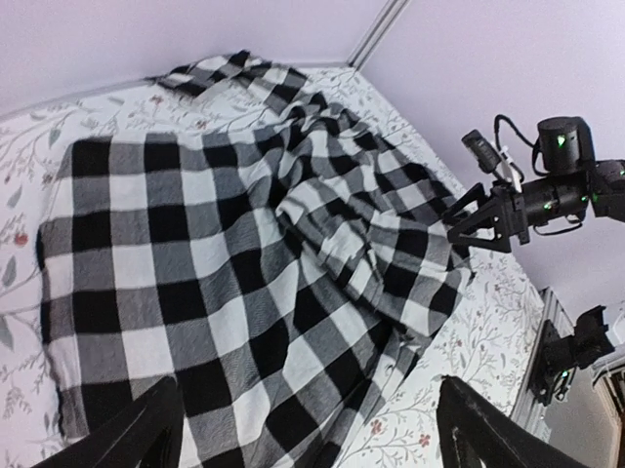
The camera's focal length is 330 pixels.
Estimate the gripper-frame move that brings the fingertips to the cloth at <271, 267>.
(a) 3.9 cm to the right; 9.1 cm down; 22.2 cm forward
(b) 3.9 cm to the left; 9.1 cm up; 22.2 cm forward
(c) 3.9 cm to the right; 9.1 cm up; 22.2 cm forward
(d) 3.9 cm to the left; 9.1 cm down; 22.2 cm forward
(d)
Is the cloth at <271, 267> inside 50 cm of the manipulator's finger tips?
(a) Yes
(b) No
(a)
